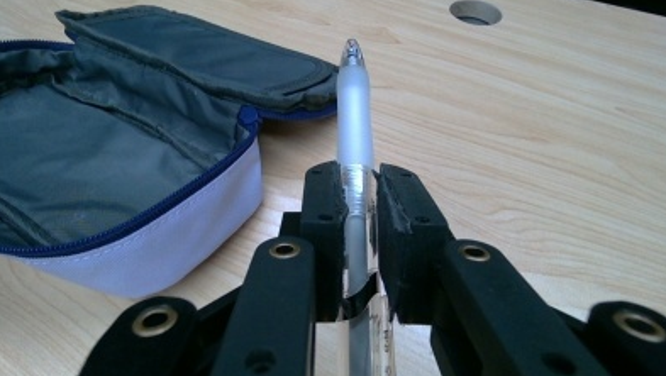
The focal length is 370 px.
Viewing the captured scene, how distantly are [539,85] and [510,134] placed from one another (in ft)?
0.221

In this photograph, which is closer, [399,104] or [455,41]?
[399,104]

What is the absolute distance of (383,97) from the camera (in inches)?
10.74

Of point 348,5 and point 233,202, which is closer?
point 233,202

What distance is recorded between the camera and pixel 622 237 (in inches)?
8.03

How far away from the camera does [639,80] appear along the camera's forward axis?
0.292 meters

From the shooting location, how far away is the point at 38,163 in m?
0.215

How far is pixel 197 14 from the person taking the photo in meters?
0.342

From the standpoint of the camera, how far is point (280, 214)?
8.20 inches

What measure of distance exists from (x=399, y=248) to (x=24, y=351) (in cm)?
18.3

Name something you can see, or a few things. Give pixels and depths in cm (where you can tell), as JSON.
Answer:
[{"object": "clear frosted pen", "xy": [355, 121]}, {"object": "case", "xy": [97, 158], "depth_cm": 21.8}]

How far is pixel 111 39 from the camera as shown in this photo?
0.790ft

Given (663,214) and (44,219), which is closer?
(44,219)

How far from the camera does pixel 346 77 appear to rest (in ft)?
0.427

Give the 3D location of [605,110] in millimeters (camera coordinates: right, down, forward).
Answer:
(200, -56, 269)

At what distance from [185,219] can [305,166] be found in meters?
0.090

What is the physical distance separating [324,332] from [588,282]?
0.136 metres

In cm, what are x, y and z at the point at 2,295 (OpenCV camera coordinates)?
(-16.1, 5.2, 17.6)
